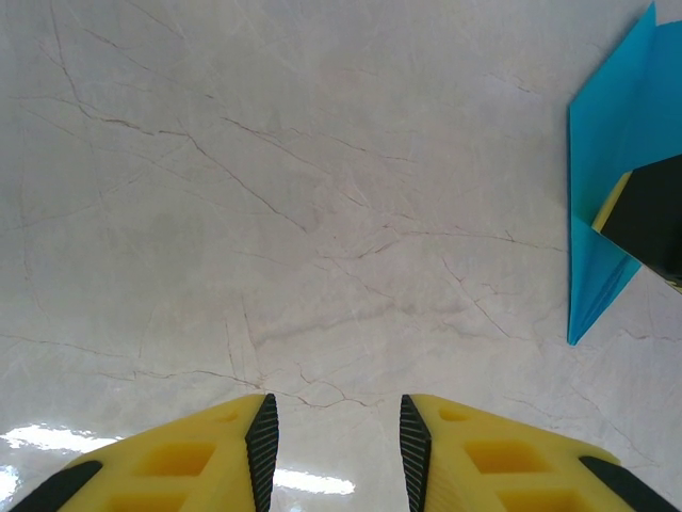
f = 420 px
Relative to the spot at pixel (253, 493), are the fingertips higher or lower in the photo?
higher
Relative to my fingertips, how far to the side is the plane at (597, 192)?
15.3 cm to the right
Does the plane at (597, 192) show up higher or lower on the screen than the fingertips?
higher
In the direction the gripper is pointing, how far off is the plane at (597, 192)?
16.6 cm
